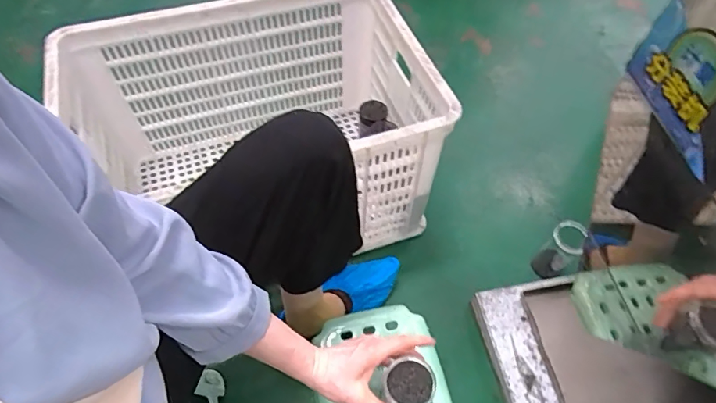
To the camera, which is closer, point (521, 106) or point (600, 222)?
point (600, 222)

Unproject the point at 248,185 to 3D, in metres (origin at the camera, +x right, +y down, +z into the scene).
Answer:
(-0.123, -0.018, 0.507)

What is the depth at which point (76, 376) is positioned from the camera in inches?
11.21

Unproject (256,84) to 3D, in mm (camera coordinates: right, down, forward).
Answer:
(-218, -252, 980)

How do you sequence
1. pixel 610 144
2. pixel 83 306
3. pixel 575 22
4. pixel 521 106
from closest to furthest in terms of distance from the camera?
pixel 83 306 → pixel 610 144 → pixel 521 106 → pixel 575 22

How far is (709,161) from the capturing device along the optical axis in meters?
0.317

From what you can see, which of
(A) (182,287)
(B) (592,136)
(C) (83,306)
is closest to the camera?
(C) (83,306)

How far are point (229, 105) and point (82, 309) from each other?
75.7 centimetres

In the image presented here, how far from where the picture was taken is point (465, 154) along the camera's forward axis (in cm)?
118.3

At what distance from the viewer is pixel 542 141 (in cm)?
110.1

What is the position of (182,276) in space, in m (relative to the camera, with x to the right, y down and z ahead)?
(-0.174, 0.074, 0.450)

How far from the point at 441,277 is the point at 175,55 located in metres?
0.671

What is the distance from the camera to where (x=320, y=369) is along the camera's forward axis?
1.783 feet

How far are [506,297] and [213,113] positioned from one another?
0.723 meters

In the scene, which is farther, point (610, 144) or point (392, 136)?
point (610, 144)

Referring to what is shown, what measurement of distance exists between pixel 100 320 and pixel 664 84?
45.4cm

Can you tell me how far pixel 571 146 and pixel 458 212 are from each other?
30.5 centimetres

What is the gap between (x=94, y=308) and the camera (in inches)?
12.42

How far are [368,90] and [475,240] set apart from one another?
1.345 ft

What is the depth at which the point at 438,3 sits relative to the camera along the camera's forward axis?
1344mm

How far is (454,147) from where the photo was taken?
1199mm

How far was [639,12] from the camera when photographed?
1.322 metres

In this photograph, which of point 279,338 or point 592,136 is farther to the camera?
point 592,136
